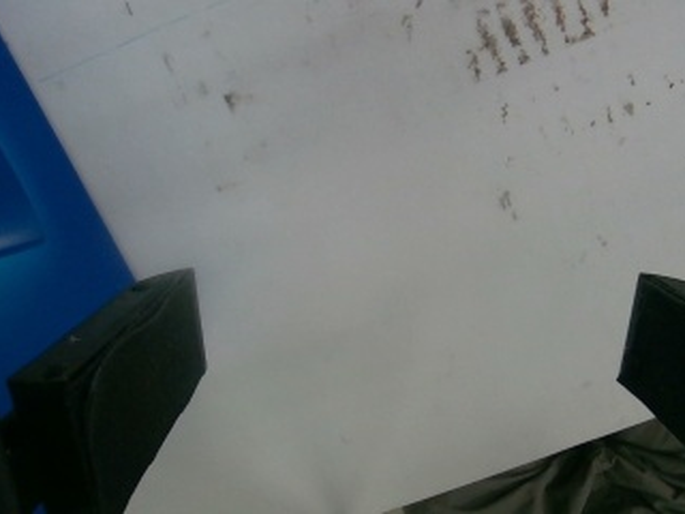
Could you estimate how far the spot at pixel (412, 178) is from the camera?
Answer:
23.3 cm
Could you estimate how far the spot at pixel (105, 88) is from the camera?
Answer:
22.2 cm
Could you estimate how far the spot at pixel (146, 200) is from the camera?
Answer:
23.6 cm
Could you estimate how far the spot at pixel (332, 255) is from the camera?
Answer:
24.4 cm
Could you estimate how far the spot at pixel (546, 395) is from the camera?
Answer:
26.7 cm
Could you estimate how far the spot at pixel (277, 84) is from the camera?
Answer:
22.1 cm
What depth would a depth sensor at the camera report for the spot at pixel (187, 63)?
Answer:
21.9 cm
